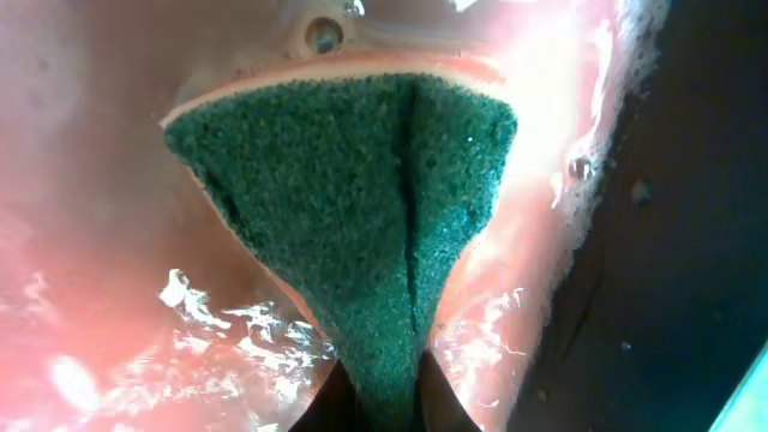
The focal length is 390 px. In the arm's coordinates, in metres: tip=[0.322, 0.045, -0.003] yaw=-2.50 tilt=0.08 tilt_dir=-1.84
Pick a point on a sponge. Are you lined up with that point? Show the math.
Sponge: pixel (345, 163)
Spot straight below the gripper: (380, 341)
Gap right in the picture ≈ -0.006 m
Gap up in the picture ≈ 0.052 m
Picture right, in the arm's axes = (cos(yaw), sin(yaw)) = (cos(-2.50), sin(-2.50)) = (-0.801, -0.598)
Picture up, in the arm's axes = (-sin(yaw), cos(yaw)) = (0.598, -0.801)
Move = gap right × picture right + gap up × picture up = -0.006 × (-0.801, -0.598) + 0.052 × (0.598, -0.801) = (0.036, -0.038) m
Goal = tip + move = (0.322, 0.045) + (0.036, -0.038) = (0.358, 0.007) m
Distance to move = √(0.036² + (-0.038)²) = 0.052 m
Lined up (within 0.02 m)? 0.052 ≥ 0.02, so no
